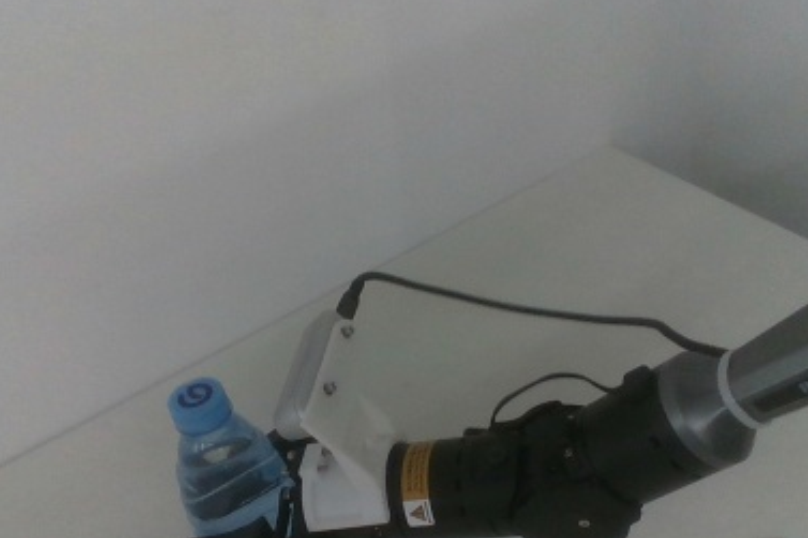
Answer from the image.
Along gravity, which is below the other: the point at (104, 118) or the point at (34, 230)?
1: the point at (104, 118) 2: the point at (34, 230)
2
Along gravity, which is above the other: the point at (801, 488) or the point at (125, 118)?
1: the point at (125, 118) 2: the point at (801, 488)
1
